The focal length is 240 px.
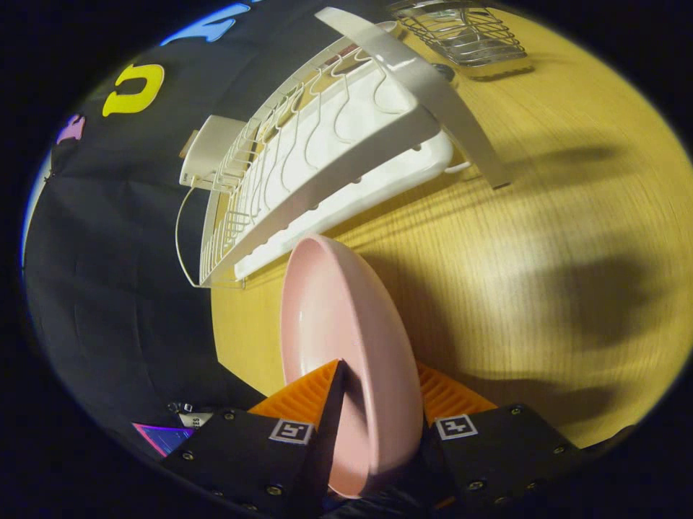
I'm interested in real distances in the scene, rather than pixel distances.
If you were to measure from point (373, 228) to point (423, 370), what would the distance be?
0.12 metres

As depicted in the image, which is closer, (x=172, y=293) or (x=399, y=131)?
(x=399, y=131)

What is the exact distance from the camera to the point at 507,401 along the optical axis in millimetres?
84

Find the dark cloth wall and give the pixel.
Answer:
[117,237]

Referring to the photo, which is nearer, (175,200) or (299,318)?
(299,318)

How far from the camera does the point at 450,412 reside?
7.1 centimetres

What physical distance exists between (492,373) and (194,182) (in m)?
0.61

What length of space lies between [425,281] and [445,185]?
75 mm

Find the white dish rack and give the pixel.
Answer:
[326, 166]

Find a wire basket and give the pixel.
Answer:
(463, 32)

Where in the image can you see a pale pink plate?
[341, 339]

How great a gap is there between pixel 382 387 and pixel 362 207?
13.7cm

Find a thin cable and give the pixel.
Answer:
[176, 228]

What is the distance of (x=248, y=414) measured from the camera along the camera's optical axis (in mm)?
69

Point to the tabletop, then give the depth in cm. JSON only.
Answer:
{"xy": [550, 237], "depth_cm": 8.7}

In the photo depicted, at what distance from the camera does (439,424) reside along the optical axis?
0.06 metres

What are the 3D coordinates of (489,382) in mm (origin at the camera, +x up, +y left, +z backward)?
(-78, -77, -96)

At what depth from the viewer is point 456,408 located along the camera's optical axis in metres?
0.07

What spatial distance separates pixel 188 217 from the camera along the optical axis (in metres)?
0.88

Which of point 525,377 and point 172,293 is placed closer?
point 525,377

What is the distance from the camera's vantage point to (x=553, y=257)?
8.5cm

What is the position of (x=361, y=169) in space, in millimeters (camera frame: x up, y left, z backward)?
(45, -6, -96)

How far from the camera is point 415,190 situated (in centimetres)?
15.8
